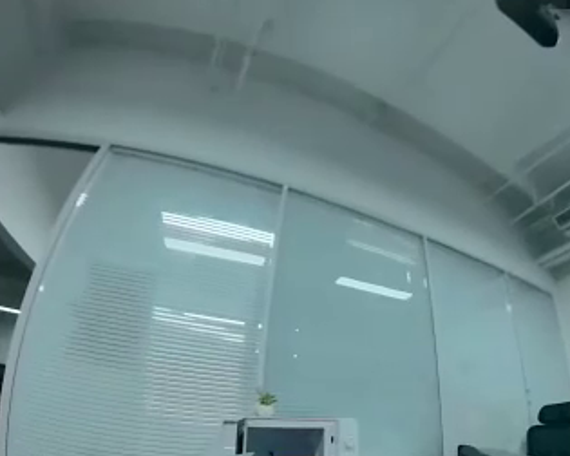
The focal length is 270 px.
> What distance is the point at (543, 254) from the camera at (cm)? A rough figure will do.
It's about 238 cm away.
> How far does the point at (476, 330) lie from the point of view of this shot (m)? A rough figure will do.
Its depth is about 1.55 m.
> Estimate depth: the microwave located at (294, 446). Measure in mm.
The camera is 781 mm from the microwave located at (294, 446).
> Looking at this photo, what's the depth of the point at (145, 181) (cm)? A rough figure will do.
Its depth is about 156 cm.
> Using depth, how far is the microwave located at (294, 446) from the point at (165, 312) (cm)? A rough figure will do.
The distance is about 79 cm.
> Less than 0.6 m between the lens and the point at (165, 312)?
No.
